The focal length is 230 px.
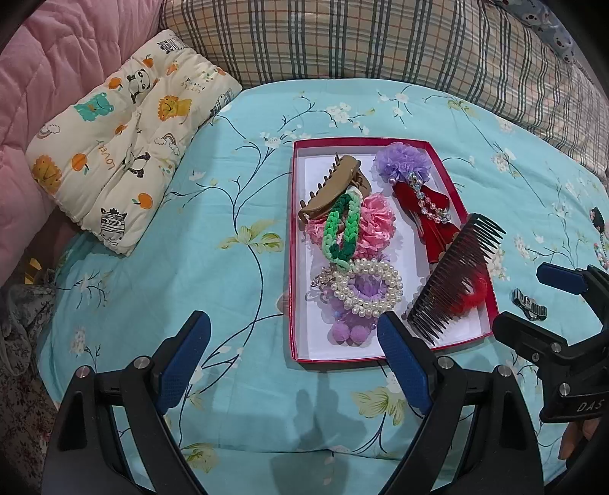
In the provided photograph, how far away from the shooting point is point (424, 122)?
0.322 meters

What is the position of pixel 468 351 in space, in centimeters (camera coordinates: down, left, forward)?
(10.3, -17.7, 17.0)

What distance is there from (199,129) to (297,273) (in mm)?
340

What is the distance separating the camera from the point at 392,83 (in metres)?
0.351

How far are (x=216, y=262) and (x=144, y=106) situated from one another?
1.081 ft

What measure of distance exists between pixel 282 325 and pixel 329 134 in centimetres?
28.8

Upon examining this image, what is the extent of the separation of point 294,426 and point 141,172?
383mm

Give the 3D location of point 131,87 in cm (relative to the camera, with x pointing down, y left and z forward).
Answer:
(-27.6, 27.6, 25.6)

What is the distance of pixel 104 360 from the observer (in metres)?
0.197

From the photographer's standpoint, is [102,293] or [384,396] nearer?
[384,396]

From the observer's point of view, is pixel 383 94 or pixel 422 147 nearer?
pixel 422 147

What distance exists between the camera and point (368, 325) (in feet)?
0.640

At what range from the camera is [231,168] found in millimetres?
329

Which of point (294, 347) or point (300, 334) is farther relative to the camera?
point (300, 334)

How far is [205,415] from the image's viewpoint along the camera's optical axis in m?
0.171

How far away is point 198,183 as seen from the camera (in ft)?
1.067

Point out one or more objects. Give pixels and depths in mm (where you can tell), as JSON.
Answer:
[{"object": "purple flower pin", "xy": [404, 160], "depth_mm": 263}, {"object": "plaid pillow", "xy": [381, 42]}, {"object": "pearl bracelet", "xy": [371, 289]}, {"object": "black comb", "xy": [453, 274], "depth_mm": 190}, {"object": "green braided band", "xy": [343, 229]}, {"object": "red-rimmed white box", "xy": [291, 244], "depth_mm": 231}]

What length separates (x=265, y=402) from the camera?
176 mm
